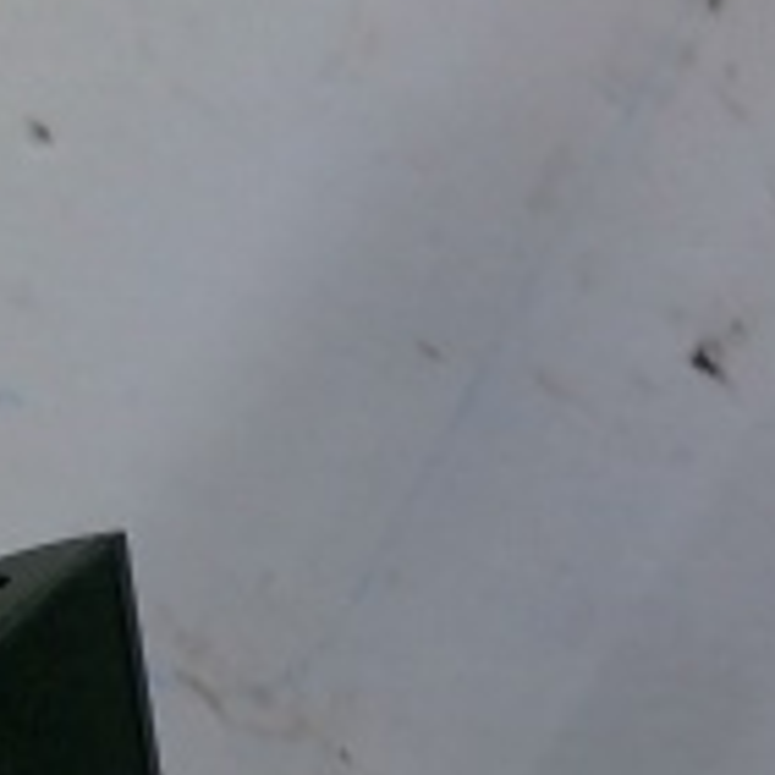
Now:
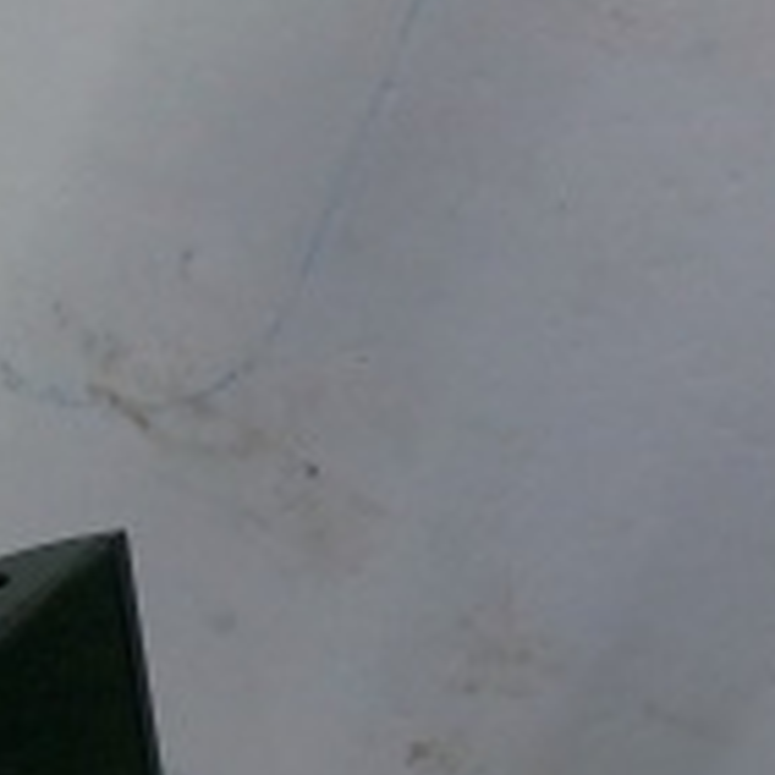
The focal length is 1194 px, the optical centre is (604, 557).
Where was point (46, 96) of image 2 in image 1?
[176, 449]
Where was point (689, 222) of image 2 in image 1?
[662, 586]
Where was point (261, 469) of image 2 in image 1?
[304, 752]
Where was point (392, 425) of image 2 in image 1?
[413, 726]
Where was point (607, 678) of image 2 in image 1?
out of view
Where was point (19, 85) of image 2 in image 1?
[157, 439]
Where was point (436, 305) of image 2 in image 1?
[457, 633]
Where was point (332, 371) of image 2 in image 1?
[369, 678]
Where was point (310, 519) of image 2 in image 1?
out of view
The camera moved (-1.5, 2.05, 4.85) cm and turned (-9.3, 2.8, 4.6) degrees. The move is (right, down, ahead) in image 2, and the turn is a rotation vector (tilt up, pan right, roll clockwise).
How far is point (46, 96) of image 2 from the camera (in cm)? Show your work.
In image 1: (176, 449)
Lens distortion: small
Without the rotation = (176, 449) rotated by (9.3, -2.8, -4.6) degrees = (81, 284)
Parallax in y = 284 - 96 = 188 px
Pixels from centre = 284 - 557 = -273 px
Depth = (focal length * move down - pixels from centre * move ahead) / parallax = (1194 * 2.05 - (-273) * 4.85) / 188 = (2447.7 - (-1324.05)) / 188 = 3771.75 / 188 = 20.1 cm
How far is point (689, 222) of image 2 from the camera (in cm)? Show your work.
In image 1: (662, 586)
Lens distortion: small
Without the rotation = (662, 586) rotated by (9.3, -2.8, -4.6) degrees = (598, 389)
Parallax in y = 389 - 222 = 167 px
Pixels from centre = 389 - 557 = -168 px
Depth = (focal length * move down - pixels from centre * move ahead) / parallax = (1194 * 2.05 - (-168) * 4.85) / 167 = (2447.7 - (-814.8)) / 167 = 3262.5 / 167 = 19.5 cm
